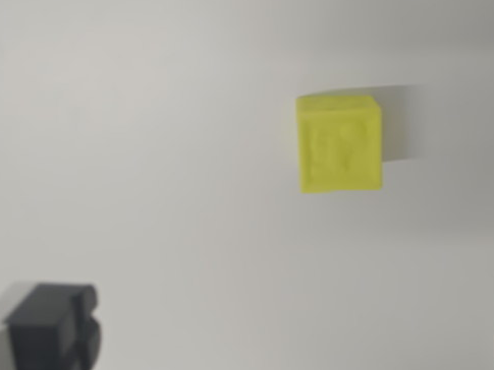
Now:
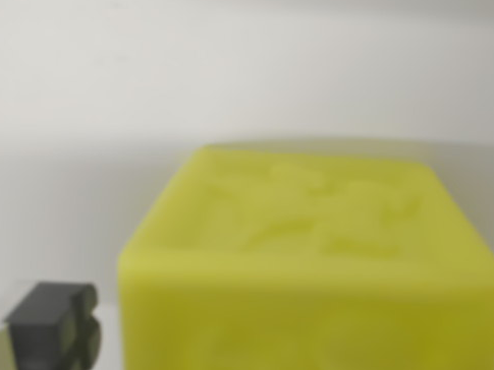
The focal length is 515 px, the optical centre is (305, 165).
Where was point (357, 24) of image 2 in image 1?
[343, 51]
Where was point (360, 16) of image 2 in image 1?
[344, 48]
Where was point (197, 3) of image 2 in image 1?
[294, 50]
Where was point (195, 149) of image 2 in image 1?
[296, 96]
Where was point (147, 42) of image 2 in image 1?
[279, 64]
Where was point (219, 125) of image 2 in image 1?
[303, 87]
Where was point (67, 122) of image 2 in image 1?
[255, 92]
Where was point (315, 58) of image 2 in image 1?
[332, 63]
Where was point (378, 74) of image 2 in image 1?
[352, 65]
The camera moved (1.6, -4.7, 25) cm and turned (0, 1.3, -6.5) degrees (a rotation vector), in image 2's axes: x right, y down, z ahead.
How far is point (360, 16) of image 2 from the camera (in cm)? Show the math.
Same point in image 1: (344, 48)
Lens distortion: small
With the camera's turn undone = (344, 48) rotated by (0, -1.3, 6.5) degrees = (345, 53)
Shift in y = 53 - 16 = 37 px
Pixels from centre = 53 - 165 = -112 px
Depth = (focal length * move down - pixels from centre * move ahead) / shift = (515 * (-4.7) - (-112) * 25) / 37 = (-2420.5 - (-2800)) / 37 = 379.5 / 37 = 10.3 cm
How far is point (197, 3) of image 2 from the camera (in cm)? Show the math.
Same point in image 1: (294, 50)
Lens distortion: small
With the camera's turn undone = (294, 50) rotated by (0, -1.3, 6.5) degrees = (295, 49)
Shift in x = 295 - 197 = 98 px
Pixels from centre = 295 - 305 = -10 px
Depth = (focal length * move right - pixels from centre * move ahead) / shift = (515 * 1.6 - (-10) * 25) / 98 = (824 - (-250)) / 98 = 1074 / 98 = 11.0 cm
